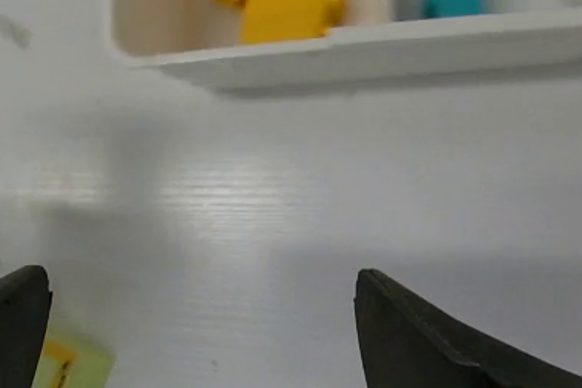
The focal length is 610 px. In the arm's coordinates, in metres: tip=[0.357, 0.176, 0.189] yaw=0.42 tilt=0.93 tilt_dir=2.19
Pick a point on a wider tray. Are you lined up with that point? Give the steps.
Wider tray: at (363, 55)
Spot straight below the gripper: (298, 252)
Gap right in the picture: about 0.037 m
Gap up in the picture: about 0.084 m
Picture right, in the arm's axes = (cos(yaw), sin(yaw)) = (cos(0.42), sin(0.42)) = (0.913, 0.408)
Picture up, in the arm's axes = (-sin(yaw), cos(yaw)) = (-0.408, 0.913)
Move = gap right * picture right + gap up * picture up = 0.037 * (0.913, 0.408) + 0.084 * (-0.408, 0.913) = (0.000, 0.092) m
Target = tip + move = (0.357, 0.176) + (0.000, 0.092) = (0.357, 0.268) m
Distance to move = sqrt(0.000^2 + 0.092^2) = 0.092 m
Lined up (within 0.02 m)? 0.092 >= 0.02, so no
